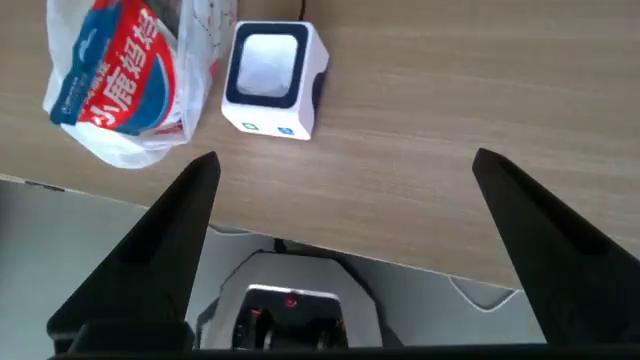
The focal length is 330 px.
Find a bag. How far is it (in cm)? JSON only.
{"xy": [132, 76], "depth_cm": 35.2}
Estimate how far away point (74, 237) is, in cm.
132.8
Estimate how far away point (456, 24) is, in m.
0.363
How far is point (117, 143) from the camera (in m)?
0.390
